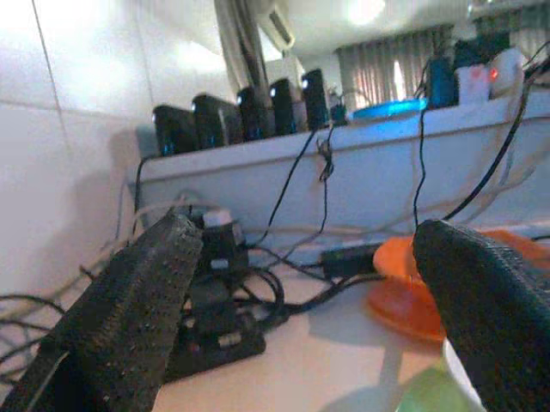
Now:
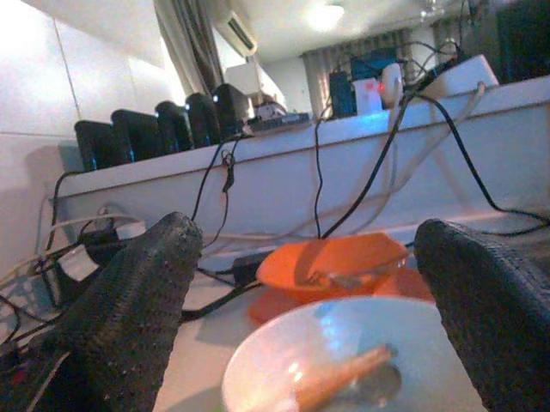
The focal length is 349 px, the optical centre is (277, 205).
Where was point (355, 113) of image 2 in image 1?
[458, 103]
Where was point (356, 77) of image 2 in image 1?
[459, 64]
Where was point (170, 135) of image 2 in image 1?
[252, 121]
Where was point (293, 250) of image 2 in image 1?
[405, 244]
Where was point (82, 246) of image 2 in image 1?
hidden
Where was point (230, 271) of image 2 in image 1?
[318, 265]
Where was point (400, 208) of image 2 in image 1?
[510, 205]
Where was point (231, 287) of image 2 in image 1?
[325, 281]
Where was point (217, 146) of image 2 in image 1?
[310, 133]
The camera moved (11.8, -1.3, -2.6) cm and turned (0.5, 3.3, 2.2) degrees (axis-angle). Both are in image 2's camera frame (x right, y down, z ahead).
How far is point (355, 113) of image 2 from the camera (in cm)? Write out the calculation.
Same point in image 1: (458, 103)
Lens distortion: small
Without the rotation = (458, 103) rotated by (-0.5, -3.3, -2.2) degrees = (429, 103)
Parallax in x = 429 - 355 = 74 px
Pixels from centre = 429 - 277 = 152 px
Depth = (focal length * move right - pixels from centre * move ahead) / parallax = (349 * 11.8 - 152 * (-2.6)) / 74 = (4118.2 - (-395.2)) / 74 = 4513.4 / 74 = 61.0 cm
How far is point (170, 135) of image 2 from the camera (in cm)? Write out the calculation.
Same point in image 1: (252, 121)
Lens distortion: small
Without the rotation = (252, 121) rotated by (-0.5, -3.3, -2.2) degrees = (229, 125)
Parallax in x = 229 - 170 = 59 px
Pixels from centre = 229 - 277 = -48 px
Depth = (focal length * move right - pixels from centre * move ahead) / parallax = (349 * 11.8 - (-48) * (-2.6)) / 59 = (4118.2 - 124.8) / 59 = 3993.4 / 59 = 67.7 cm
